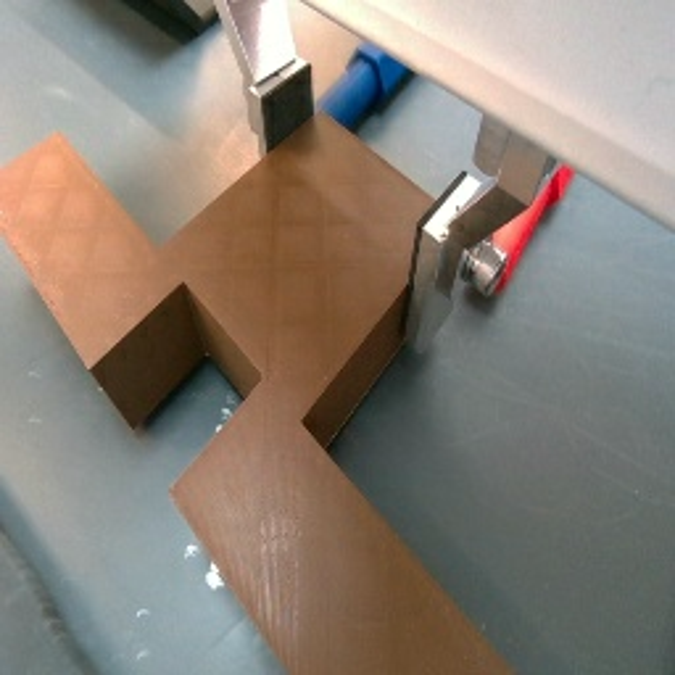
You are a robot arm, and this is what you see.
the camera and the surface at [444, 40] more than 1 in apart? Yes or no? Yes
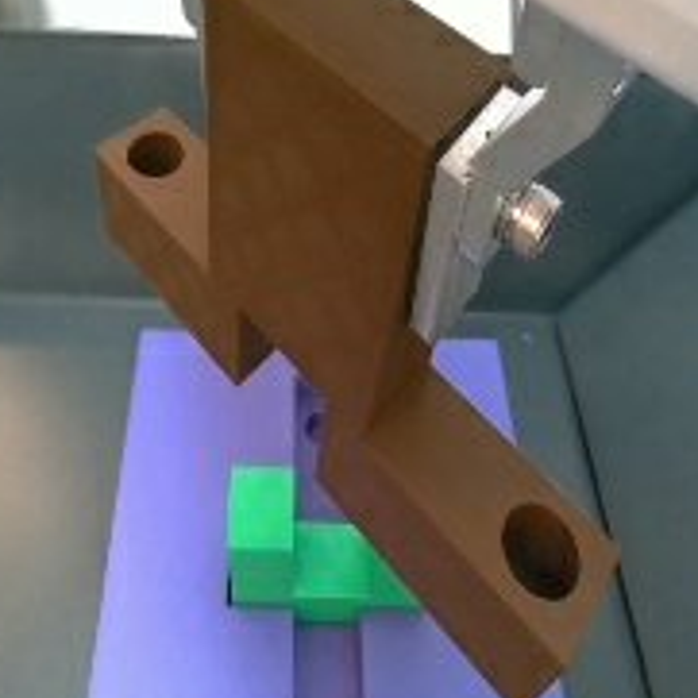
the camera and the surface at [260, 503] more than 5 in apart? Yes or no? Yes
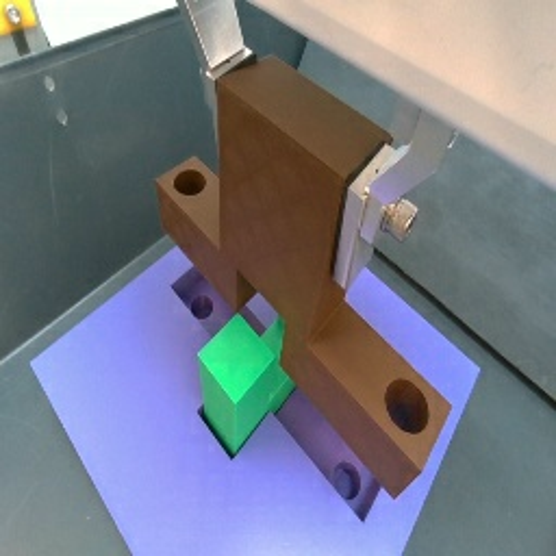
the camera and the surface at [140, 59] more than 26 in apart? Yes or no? No
